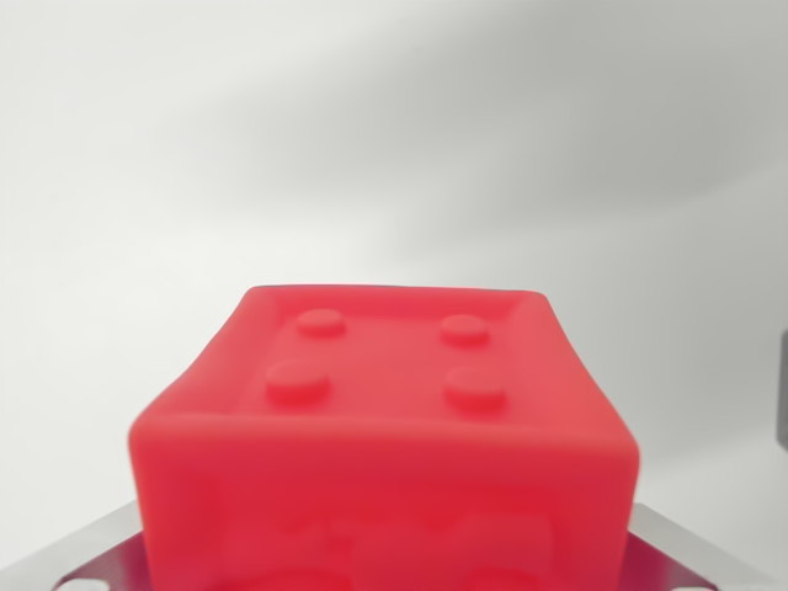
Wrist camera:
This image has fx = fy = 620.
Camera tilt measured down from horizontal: 73°
